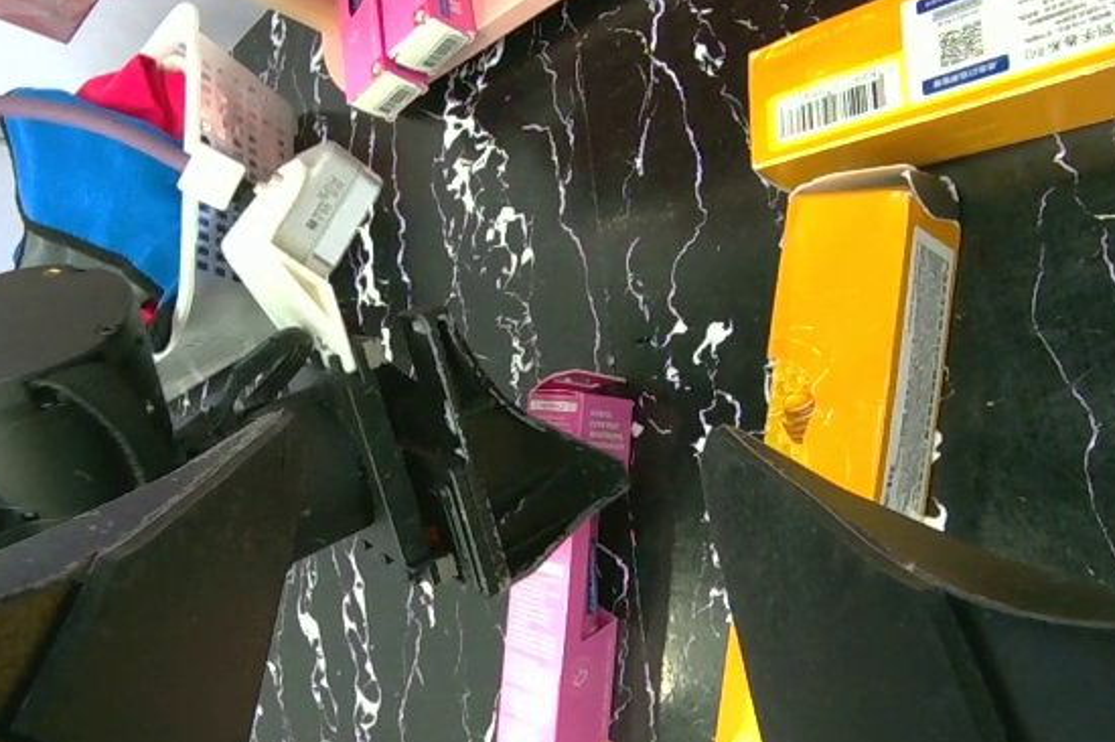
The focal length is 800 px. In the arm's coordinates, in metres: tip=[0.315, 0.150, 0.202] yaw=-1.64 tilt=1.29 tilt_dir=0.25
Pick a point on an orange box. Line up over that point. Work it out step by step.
Orange box: at (1010, 49)
Where the gripper would land: (898, 498)
Error right in the image ≈ 0.067 m
Error up in the image ≈ 0.121 m
Image right, in the arm's axes = (cos(yaw), sin(yaw)) = (cos(-1.64), sin(-1.64)) = (-0.069, -0.998)
Image up, in the arm's axes = (-sin(yaw), cos(yaw)) = (0.998, -0.069)
Move = error right × image right + error up × image up = 0.067 × (-0.069, -0.998) + 0.121 × (0.998, -0.069) = (0.116, -0.075) m
Goal = tip + move = (0.315, 0.150) + (0.116, -0.075) = (0.431, 0.075) m
Length of the move = √(0.116² + (-0.075)²) = 0.138 m
Lined up before moving (within 0.02 m)? 0.138 ≥ 0.02, so no
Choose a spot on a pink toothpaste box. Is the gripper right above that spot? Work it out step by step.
Pink toothpaste box: at (428, 21)
Where the gripper would land: (898, 498)
Error right in the image ≈ -0.174 m
Error up in the image ≈ 0.253 m
Image right, in the arm's axes = (cos(yaw), sin(yaw)) = (cos(-1.64), sin(-1.64)) = (-0.069, -0.998)
Image up, in the arm's axes = (-sin(yaw), cos(yaw)) = (0.998, -0.069)
Move = error right × image right + error up × image up = -0.174 × (-0.069, -0.998) + 0.253 × (0.998, -0.069) = (0.265, 0.156) m
Goal = tip + move = (0.315, 0.150) + (0.265, 0.156) = (0.580, 0.306) m
Length of the move = √(0.265² + 0.156²) = 0.308 m
Lined up (within 0.02 m)? 0.308 ≥ 0.02, so no
